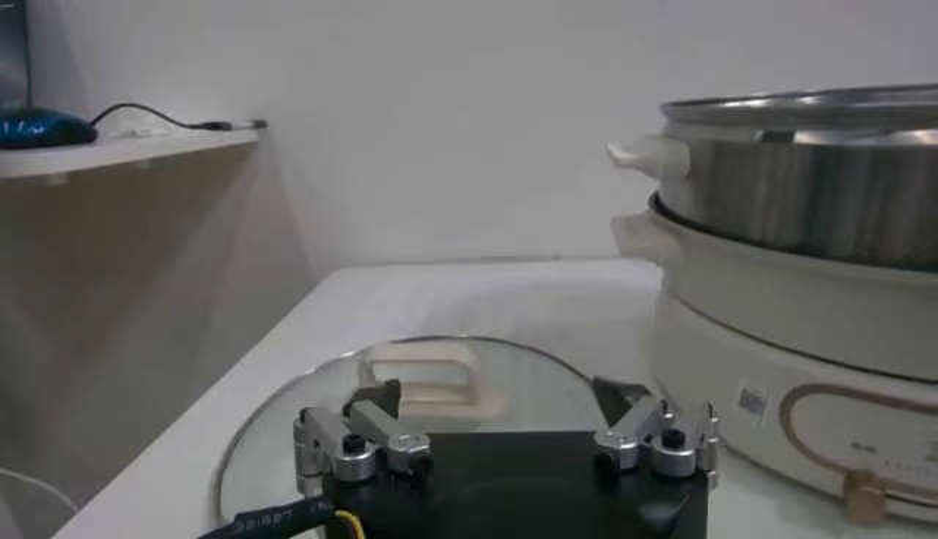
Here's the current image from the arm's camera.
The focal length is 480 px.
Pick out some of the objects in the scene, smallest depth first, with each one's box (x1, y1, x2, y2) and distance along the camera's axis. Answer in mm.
- stainless steel steamer pot: [608, 85, 938, 271], 221 mm
- white electric cooker: [608, 85, 938, 526], 246 mm
- glass pot lid: [217, 337, 605, 521], 344 mm
- white wall shelf: [0, 130, 259, 182], 410 mm
- blue computer mouse: [0, 108, 98, 149], 467 mm

